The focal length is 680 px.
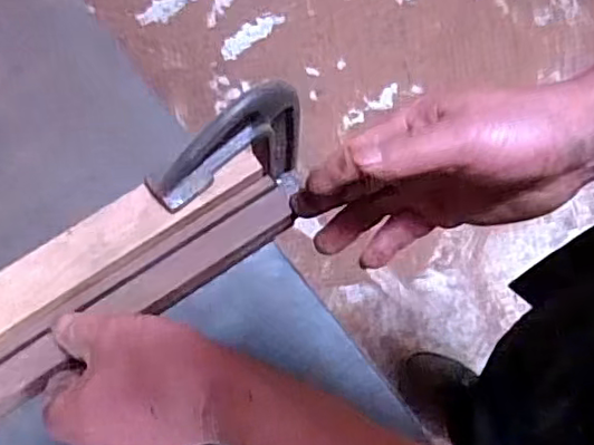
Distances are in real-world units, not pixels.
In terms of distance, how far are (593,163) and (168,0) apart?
1.245m

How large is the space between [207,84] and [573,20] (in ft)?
2.567

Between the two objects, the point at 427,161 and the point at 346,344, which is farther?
the point at 346,344

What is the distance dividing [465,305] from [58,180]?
95.3 centimetres

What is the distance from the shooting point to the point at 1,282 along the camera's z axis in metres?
0.389

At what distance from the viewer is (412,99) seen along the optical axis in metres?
1.411

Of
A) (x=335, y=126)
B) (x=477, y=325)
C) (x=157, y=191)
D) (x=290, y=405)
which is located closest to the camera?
(x=290, y=405)

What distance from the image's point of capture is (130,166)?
0.458 m

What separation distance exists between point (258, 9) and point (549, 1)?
0.619m

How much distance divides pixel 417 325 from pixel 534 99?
94.7cm

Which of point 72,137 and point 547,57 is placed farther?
point 547,57

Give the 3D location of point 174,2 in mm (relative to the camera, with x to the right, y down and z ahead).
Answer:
(-254, -454, 1446)

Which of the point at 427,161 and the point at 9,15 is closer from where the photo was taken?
the point at 427,161

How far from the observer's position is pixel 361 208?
408 millimetres

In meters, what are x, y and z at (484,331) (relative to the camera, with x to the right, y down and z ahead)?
(0.340, 0.200, 1.246)

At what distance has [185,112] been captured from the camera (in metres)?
1.362

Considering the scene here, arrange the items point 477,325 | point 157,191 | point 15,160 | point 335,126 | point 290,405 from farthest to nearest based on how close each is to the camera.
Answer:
point 335,126, point 477,325, point 15,160, point 157,191, point 290,405

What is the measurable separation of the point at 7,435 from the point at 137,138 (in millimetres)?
208

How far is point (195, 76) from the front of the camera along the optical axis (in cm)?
136.5

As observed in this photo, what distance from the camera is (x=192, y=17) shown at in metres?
1.443

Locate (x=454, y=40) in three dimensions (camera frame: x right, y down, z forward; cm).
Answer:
(32.8, -37.6, 146.1)

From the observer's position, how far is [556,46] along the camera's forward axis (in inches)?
57.41

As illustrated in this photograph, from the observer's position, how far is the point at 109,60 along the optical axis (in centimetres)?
49.7
